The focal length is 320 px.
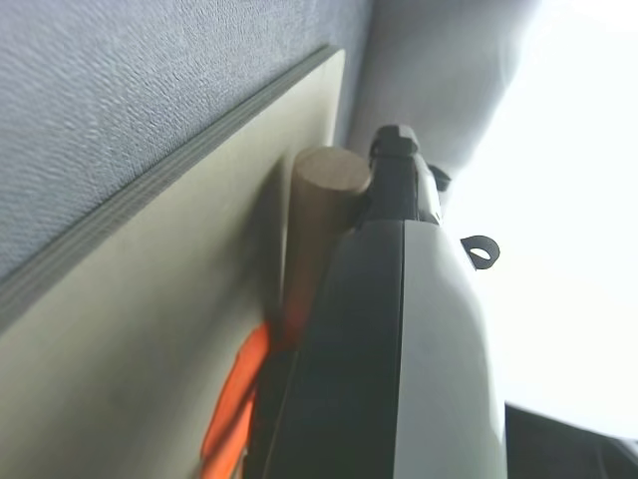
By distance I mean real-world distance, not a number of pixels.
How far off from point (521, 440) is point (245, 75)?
61.6 centimetres

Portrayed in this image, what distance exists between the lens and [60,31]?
0.04m

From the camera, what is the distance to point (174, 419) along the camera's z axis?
0.299 ft

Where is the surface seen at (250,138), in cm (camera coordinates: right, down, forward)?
(-2.5, -3.0, 8.5)

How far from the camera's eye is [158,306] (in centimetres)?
6.7

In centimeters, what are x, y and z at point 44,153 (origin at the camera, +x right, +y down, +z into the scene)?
(-4.0, -1.3, 4.2)

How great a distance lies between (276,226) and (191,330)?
5.5cm

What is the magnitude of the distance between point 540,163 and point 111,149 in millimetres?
285

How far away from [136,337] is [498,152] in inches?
10.51

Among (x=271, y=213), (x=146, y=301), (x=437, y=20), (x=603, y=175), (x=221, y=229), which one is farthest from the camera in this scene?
(x=603, y=175)

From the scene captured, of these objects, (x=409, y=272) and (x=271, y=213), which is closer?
(x=409, y=272)

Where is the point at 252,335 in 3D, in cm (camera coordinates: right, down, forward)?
(-4.0, 3.7, 14.2)

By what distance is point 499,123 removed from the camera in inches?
9.24

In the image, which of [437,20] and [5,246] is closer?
[5,246]

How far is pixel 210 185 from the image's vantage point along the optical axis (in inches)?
2.89

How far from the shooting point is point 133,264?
0.06m

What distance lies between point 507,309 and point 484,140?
22.3 centimetres

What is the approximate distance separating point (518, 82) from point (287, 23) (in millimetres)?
182

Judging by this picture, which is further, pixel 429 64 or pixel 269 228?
pixel 429 64

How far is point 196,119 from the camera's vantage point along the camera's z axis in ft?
0.23

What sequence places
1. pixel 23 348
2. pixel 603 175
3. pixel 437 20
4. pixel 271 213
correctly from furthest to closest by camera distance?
pixel 603 175, pixel 437 20, pixel 271 213, pixel 23 348

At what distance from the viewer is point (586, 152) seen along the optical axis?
0.795 ft

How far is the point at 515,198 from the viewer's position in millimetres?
279
